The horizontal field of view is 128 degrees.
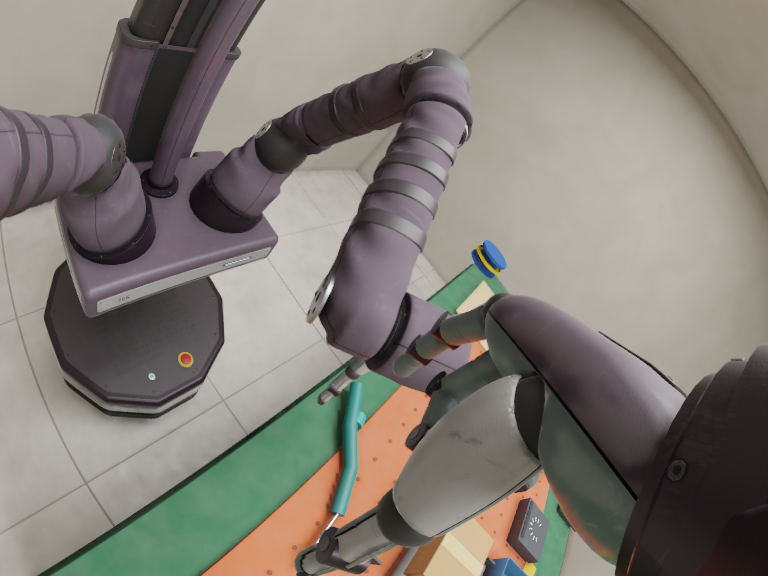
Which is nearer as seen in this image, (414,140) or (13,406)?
(414,140)

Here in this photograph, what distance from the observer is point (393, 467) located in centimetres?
57.9

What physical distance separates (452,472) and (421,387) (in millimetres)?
210

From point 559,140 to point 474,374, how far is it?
2396 mm

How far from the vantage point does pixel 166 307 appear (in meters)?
0.910

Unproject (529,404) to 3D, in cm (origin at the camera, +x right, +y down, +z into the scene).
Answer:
(3.4, 2.7, 7.3)

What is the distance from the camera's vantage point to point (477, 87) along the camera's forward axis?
7.004 feet

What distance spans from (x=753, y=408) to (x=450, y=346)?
15.7 cm

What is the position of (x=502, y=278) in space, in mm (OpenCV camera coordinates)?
(891, -71, 2481)

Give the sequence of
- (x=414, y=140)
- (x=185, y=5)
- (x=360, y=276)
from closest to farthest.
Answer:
(x=360, y=276), (x=414, y=140), (x=185, y=5)

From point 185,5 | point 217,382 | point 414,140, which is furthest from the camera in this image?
point 217,382

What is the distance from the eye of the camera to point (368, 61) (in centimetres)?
164.5

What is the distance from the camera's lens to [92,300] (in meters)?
0.400

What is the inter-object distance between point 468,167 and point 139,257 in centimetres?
230.5

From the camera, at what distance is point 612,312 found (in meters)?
2.103

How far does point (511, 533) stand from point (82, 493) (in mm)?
1197

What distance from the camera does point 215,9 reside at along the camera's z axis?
1.317ft

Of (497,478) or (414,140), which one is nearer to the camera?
(497,478)

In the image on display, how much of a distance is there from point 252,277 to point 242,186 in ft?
3.261

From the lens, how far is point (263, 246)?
712 mm

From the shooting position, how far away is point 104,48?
25.57 inches

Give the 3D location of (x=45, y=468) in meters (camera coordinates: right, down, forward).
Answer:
(-0.998, 0.532, 0.553)

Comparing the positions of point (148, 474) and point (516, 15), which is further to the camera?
point (516, 15)
